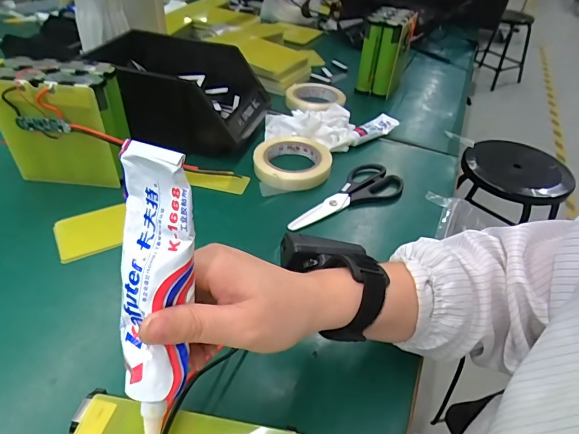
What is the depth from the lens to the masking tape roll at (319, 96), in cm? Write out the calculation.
Edges: (285, 97), (345, 96)
Real size across the line of sight ≈ 11.6 cm
Size in pixels = √((345 - 285)² + (97 - 96)²) = 60 px
Focal length ≈ 400 px
Depth = focal length × real size / size in pixels = 400 × 11.6 / 60 = 77.3 cm
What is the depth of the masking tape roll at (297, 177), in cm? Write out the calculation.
Edges: (253, 161), (332, 161)
Real size across the line of sight ≈ 11.7 cm
Size in pixels = 332 - 253 = 79 px
Depth = focal length × real size / size in pixels = 400 × 11.7 / 79 = 59.2 cm
